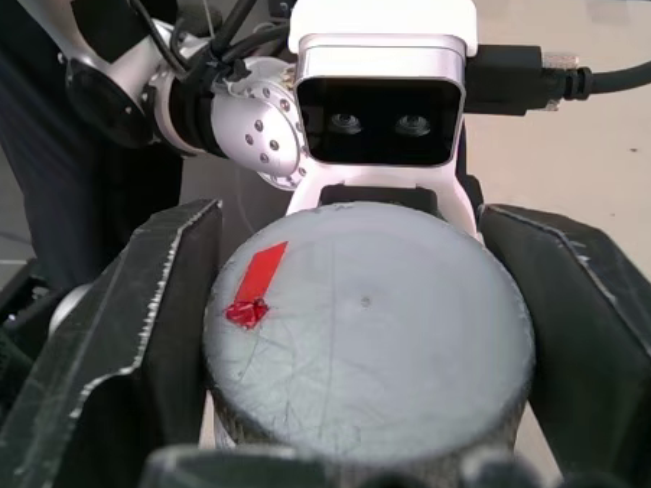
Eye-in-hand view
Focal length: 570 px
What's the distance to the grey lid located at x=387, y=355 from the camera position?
7.4 cm

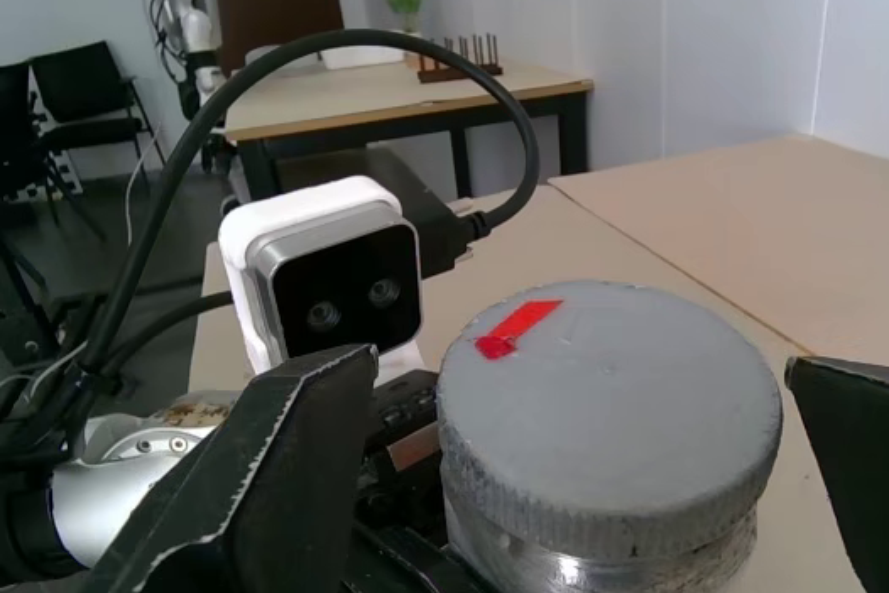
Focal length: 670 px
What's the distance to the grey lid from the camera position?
8.8 cm

